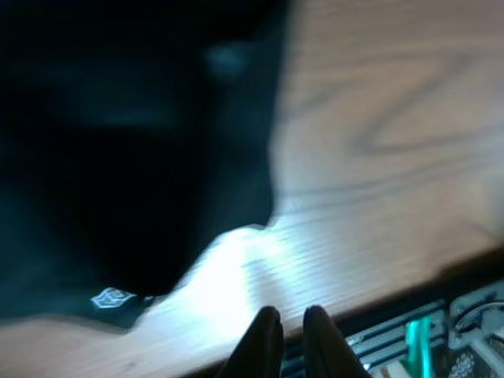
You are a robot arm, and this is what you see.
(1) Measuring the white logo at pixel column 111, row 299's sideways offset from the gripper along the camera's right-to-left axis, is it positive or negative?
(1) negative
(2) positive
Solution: 2
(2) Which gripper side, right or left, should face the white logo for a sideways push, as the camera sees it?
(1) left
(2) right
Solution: 1
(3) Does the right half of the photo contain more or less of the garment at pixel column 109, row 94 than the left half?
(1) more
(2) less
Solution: 2
